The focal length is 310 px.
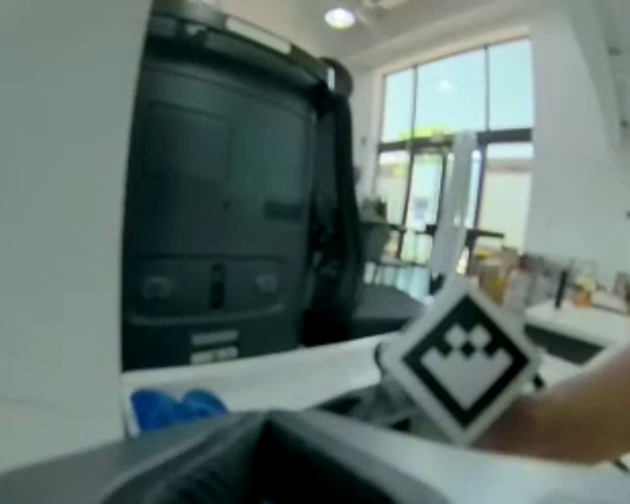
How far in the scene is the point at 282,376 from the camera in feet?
1.202

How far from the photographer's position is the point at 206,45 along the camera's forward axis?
0.450m

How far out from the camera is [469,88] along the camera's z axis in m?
5.115

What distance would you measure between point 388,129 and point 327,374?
22.413 feet

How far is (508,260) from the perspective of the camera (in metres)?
4.124

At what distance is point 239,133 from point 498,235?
0.699 meters

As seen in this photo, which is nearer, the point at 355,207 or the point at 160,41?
the point at 160,41

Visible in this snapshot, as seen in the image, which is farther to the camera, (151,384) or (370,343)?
(370,343)

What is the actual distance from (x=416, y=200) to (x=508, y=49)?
3.201 meters

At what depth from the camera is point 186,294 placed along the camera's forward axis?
51.1 cm

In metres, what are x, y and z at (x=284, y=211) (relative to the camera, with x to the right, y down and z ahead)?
(-0.063, -0.086, 0.640)

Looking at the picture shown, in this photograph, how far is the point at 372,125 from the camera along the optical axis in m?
6.476

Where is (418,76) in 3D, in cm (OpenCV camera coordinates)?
(220.7, -357.7, 587.6)

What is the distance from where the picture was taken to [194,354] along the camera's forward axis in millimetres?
534

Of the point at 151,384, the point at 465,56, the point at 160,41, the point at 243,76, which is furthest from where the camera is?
the point at 465,56

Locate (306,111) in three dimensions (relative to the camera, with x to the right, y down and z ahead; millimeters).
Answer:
(-12, -315, 661)

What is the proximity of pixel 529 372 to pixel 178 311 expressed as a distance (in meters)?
0.509

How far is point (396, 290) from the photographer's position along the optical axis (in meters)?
1.222

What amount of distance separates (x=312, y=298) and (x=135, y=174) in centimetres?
55.8

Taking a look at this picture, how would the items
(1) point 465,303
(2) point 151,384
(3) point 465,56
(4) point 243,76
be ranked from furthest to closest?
1. (3) point 465,56
2. (4) point 243,76
3. (2) point 151,384
4. (1) point 465,303

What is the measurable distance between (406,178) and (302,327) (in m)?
5.835

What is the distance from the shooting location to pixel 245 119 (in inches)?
21.46

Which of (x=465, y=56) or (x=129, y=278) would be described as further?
(x=465, y=56)
